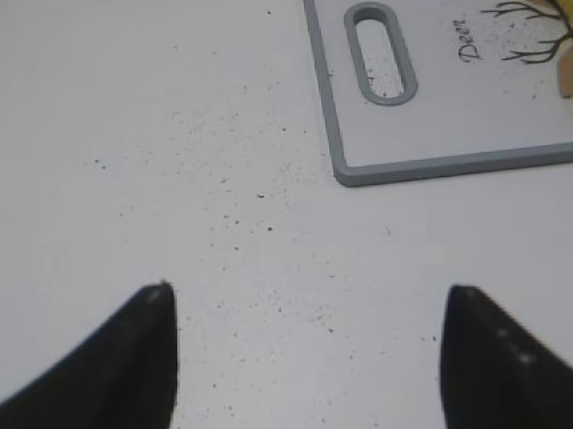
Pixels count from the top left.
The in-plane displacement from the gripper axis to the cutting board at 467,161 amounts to 0.103 m to the right and 0.072 m down.
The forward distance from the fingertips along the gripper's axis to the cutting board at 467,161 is 0.284 m.
